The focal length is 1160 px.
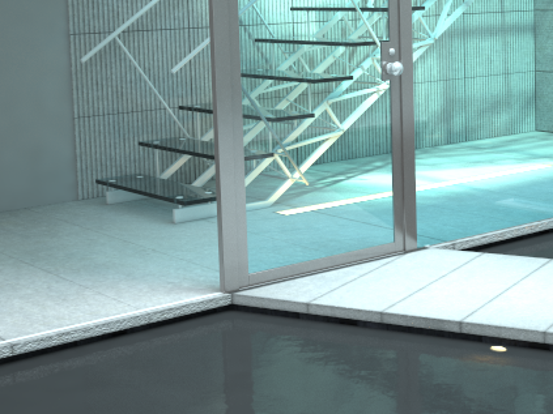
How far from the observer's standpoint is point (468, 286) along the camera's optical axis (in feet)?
12.8

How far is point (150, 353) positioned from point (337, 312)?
600mm

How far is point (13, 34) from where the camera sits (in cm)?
551

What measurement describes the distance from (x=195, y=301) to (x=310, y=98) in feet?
2.63

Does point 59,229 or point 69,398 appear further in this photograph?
point 59,229

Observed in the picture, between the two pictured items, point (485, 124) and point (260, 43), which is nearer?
point (260, 43)

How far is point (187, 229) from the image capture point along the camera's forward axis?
502cm

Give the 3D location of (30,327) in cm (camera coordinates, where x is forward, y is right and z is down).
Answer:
(371, -75, 36)

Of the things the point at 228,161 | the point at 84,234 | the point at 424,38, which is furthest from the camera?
the point at 84,234

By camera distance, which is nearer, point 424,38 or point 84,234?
point 424,38

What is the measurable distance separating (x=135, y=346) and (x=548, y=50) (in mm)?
2186

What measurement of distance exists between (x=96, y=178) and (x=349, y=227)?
1.97m

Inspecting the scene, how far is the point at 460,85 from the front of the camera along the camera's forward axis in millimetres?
4480

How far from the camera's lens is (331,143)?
4.16 meters

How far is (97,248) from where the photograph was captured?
15.5 feet

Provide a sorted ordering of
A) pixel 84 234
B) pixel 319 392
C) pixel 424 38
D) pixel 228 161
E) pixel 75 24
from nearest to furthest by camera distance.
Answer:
pixel 319 392
pixel 228 161
pixel 424 38
pixel 84 234
pixel 75 24

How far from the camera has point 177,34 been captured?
5.98m

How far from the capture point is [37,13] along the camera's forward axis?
5.56m

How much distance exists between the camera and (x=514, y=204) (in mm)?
4743

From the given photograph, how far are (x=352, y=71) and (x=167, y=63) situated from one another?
200cm

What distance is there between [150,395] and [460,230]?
1768 mm

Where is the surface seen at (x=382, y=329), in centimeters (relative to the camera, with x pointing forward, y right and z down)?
(368, 33, 39)

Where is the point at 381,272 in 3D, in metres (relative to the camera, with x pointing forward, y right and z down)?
(4.14, 0.37, 0.23)
